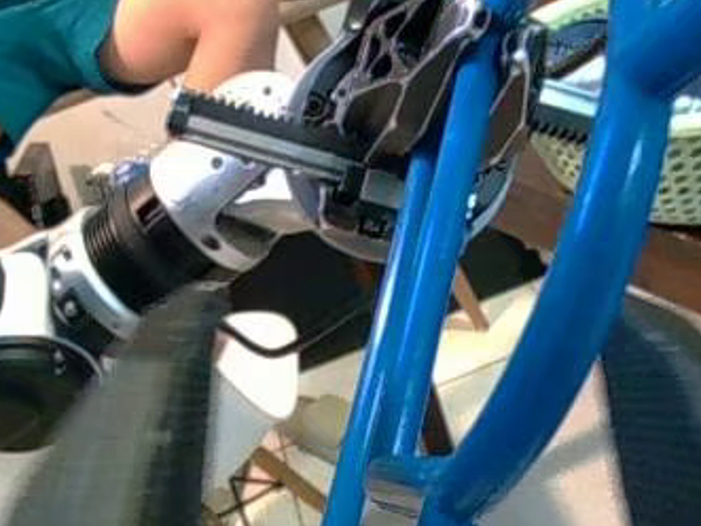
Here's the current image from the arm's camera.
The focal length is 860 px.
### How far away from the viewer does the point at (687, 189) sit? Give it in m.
The depth is 0.454 m.

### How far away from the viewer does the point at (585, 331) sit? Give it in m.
The depth is 0.083 m.

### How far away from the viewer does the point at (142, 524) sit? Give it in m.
The depth is 0.074 m.

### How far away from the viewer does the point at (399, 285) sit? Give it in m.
The depth is 0.136 m.

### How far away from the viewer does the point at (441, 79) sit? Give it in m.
The depth is 0.146 m.

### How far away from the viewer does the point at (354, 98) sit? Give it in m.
The depth is 0.173 m.

